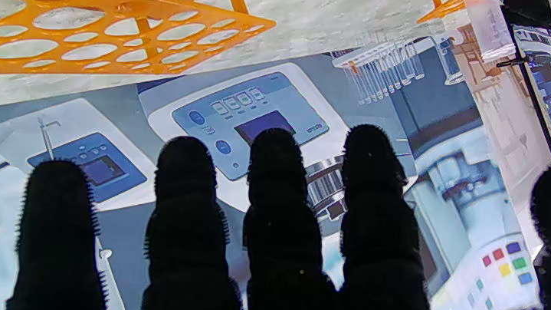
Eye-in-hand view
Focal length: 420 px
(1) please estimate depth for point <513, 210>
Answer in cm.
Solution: Around 137.4 centimeters
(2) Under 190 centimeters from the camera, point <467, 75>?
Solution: Yes
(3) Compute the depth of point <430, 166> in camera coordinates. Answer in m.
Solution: Around 1.250 meters
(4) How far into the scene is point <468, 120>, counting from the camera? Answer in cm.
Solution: Around 133.0 centimeters
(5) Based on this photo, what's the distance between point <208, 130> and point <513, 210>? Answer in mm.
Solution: Around 1121 millimeters
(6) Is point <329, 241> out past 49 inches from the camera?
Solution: No
